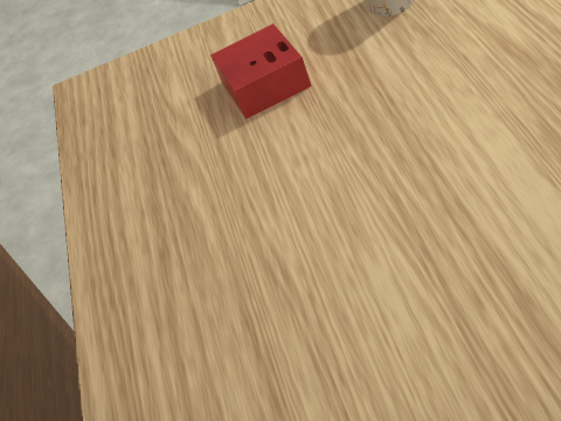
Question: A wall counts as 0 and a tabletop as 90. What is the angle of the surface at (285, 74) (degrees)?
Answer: 1 degree.

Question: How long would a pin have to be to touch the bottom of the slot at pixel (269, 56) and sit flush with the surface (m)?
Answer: 0.010 metres.

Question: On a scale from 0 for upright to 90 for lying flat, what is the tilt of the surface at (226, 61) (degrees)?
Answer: 90 degrees.

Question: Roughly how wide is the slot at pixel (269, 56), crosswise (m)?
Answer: 0.011 metres.

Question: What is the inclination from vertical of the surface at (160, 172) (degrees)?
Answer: 90 degrees.

